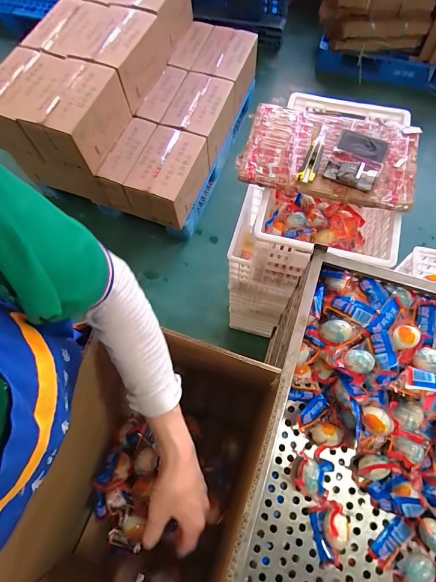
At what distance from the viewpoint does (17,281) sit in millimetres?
260

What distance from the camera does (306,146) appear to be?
805mm

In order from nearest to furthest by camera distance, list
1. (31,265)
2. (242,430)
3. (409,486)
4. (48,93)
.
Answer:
(31,265) → (409,486) → (242,430) → (48,93)

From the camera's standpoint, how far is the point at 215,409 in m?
0.84

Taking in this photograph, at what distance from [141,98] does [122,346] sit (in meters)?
1.69

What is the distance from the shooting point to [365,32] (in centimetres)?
195.1

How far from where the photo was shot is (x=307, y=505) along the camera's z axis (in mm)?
586

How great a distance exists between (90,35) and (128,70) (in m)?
0.21

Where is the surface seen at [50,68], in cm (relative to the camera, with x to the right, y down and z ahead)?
(-69.6, -92.3, 140.8)

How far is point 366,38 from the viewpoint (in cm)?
201.0

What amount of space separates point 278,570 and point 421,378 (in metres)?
0.39

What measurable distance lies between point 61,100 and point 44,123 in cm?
12.3

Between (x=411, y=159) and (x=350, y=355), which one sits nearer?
(x=350, y=355)

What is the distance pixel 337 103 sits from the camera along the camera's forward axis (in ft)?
2.90

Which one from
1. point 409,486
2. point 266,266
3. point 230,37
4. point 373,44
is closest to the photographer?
point 409,486

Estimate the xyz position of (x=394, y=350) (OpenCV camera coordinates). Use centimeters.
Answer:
(30.1, 10.2, 57.8)

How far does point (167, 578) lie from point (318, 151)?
90.6 cm

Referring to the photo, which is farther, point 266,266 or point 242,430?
point 266,266

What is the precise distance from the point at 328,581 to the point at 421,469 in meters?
0.24

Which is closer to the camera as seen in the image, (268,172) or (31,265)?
(31,265)

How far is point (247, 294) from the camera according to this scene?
127.0 cm

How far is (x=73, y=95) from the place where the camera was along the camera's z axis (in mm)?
1374

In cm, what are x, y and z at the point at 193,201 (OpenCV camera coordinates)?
(-12.8, -46.0, 173.4)
